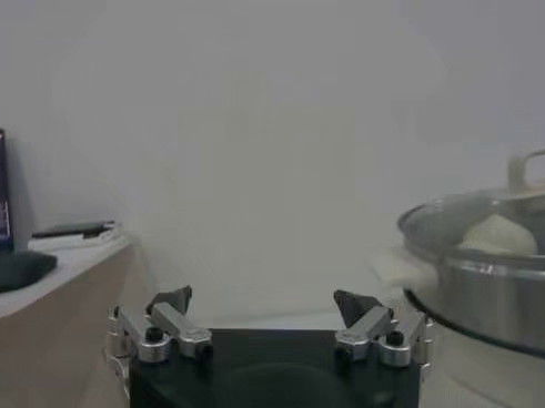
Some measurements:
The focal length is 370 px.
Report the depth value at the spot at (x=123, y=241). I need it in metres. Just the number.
0.681

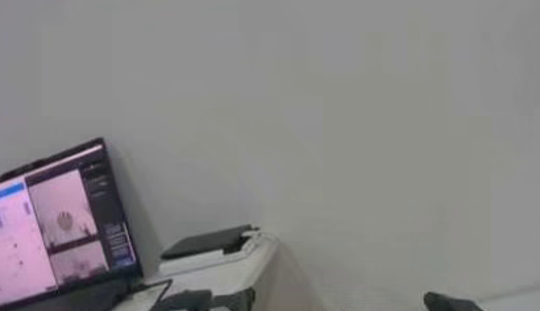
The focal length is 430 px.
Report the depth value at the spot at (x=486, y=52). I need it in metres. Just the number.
0.588

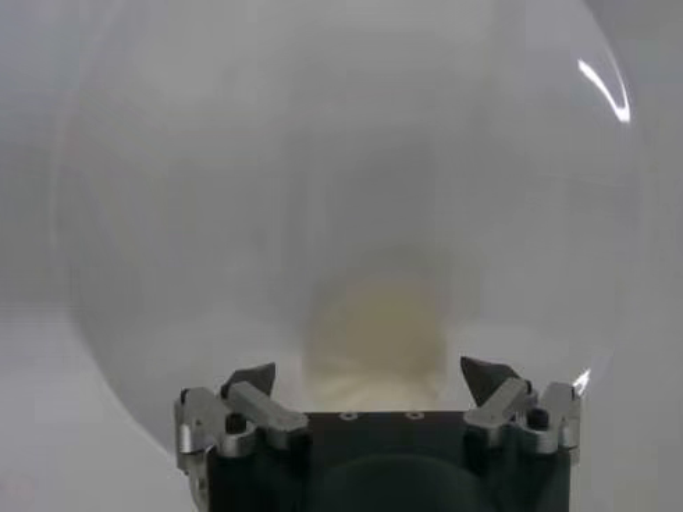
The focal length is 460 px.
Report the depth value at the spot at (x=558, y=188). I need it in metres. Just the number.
0.270

